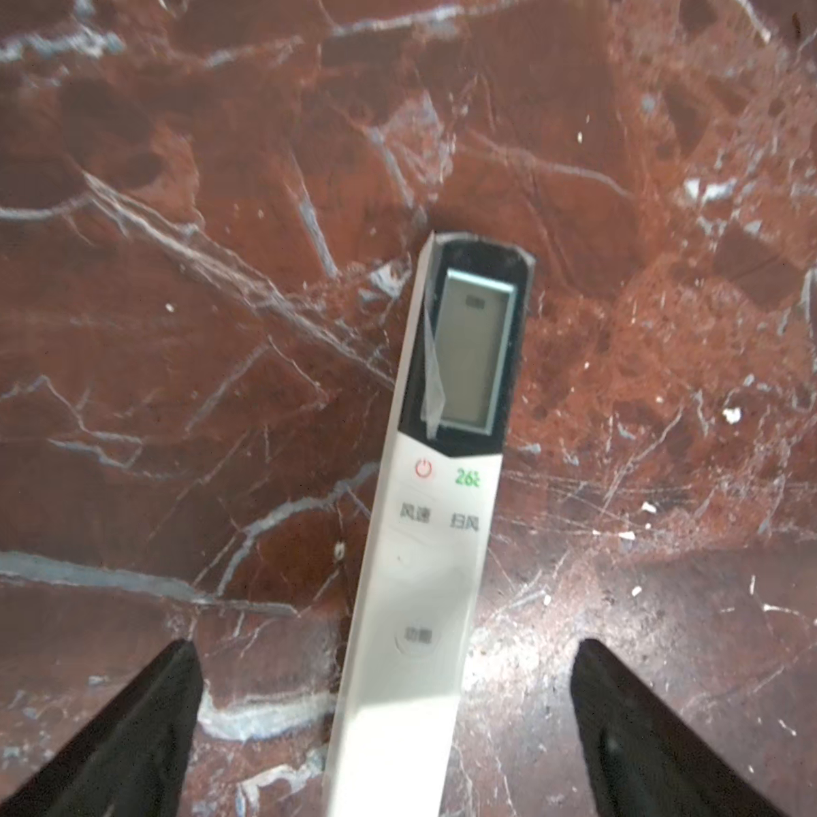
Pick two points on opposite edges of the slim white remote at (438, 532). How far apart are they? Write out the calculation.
Physical span ≈ 3.1 cm
Edges: (371, 520), (488, 541)
Span in the image = sqrt((488 - 371)^2 + (541 - 520)^2) = 119 px
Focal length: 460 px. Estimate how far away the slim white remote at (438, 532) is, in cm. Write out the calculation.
Distance from the camera = focal length * physical span / span in the image = 460 * 3.1 / 119 = 12.0 cm
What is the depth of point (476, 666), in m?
0.145
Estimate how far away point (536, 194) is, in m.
0.149
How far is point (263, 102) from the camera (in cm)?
13.9
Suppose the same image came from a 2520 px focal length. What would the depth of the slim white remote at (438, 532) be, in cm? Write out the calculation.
Distance from the camera = focal length * physical span / span in the image = 2520 * 3.1 / 119 = 65.6 cm
